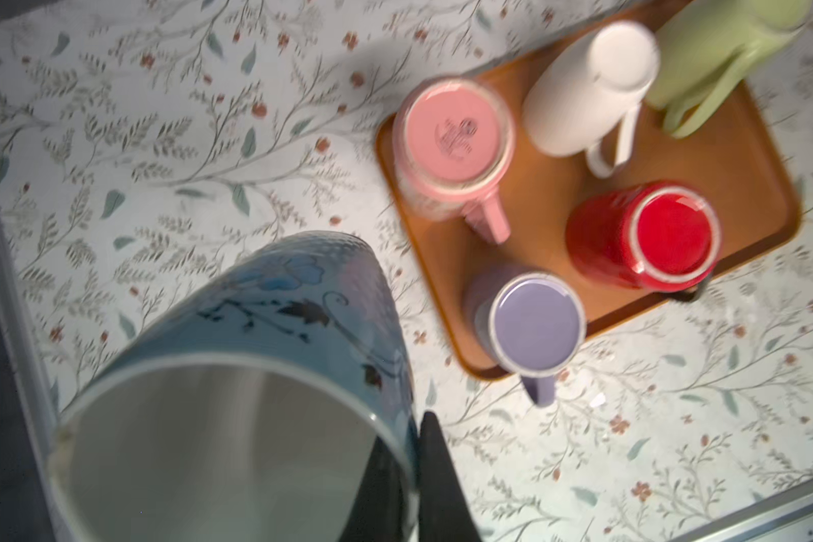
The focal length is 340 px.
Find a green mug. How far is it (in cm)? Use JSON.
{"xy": [740, 22], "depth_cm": 25.8}
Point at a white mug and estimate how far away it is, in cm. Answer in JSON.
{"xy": [588, 92], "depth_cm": 26.2}
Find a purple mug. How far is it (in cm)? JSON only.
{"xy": [524, 310], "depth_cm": 26.0}
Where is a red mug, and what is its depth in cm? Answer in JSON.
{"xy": [642, 233], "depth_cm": 26.3}
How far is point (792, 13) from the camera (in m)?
0.254
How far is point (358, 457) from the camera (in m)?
0.105
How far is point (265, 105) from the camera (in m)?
0.355
